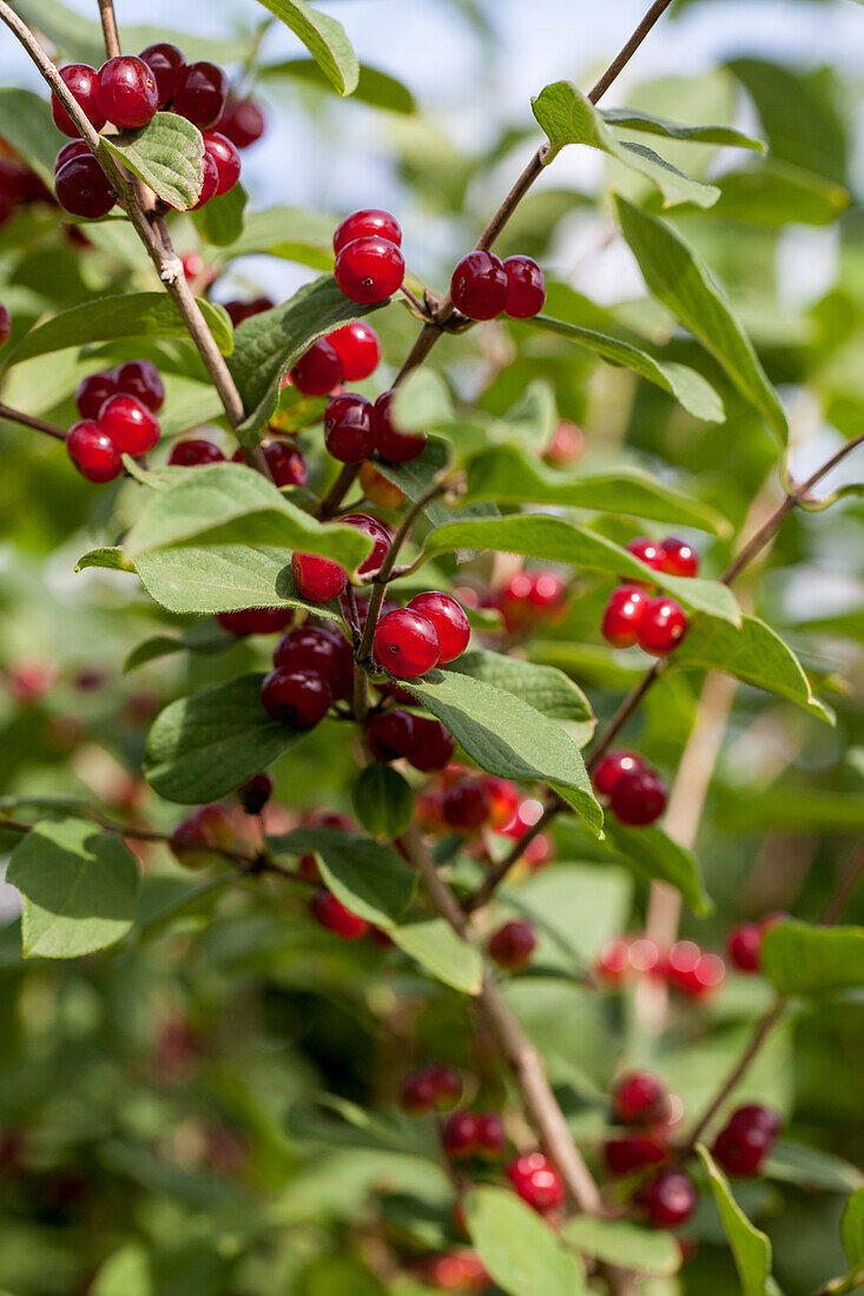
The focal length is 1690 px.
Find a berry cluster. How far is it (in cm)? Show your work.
Pixel: (116, 418)
Endpoints: (85, 476), (146, 361)
Size in pixels = sqrt((146 - 85)**2 + (476 - 361)**2) = 130 px
Real size ~ 1.7 cm
Distance = focal length * real size / size in pixels = 1690 * 1.7 / 130 = 22.1 cm
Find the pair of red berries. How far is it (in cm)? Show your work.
Pixel: (369, 257)
Endpoints: (369, 207), (369, 305)
Size in pixels = 305 - 207 = 98 px
Real size ~ 1.1 cm
Distance = focal length * real size / size in pixels = 1690 * 1.1 / 98 = 19.0 cm
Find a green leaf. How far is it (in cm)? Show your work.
Pixel: (579, 555)
Endpoints: (441, 527), (734, 599)
Size in pixels = sqrt((734 - 441)**2 + (599 - 527)**2) = 302 px
Real size ~ 3.1 cm
Distance = focal length * real size / size in pixels = 1690 * 3.1 / 302 = 17.3 cm
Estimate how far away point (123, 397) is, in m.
0.218
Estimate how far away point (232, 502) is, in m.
0.158
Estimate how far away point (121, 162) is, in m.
0.189
